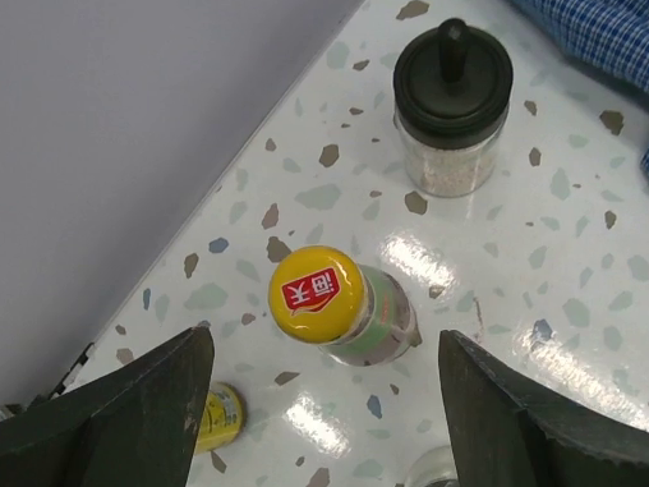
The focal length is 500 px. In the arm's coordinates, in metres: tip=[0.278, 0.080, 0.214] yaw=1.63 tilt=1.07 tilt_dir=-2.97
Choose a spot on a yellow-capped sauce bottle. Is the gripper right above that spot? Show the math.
Yellow-capped sauce bottle: at (336, 304)
Spot straight below the gripper: (336, 343)
Gap right in the picture ≈ 0.001 m
Gap up in the picture ≈ 0.012 m
Picture right, in the arm's axes = (cos(yaw), sin(yaw)) = (cos(1.63), sin(1.63)) = (-0.059, 0.998)
Picture up, in the arm's axes = (-sin(yaw), cos(yaw)) = (-0.998, -0.059)
Move = gap right · picture right + gap up · picture up = 0.001 · (-0.059, 0.998) + 0.012 · (-0.998, -0.059) = (-0.012, 0.000) m
Target = tip + move = (0.278, 0.080) + (-0.012, 0.000) = (0.266, 0.080) m
Length of the move = √((-0.012)² + 0.000²) = 0.012 m
Lined up (within 0.02 m)? 0.012 < 0.02, so yes
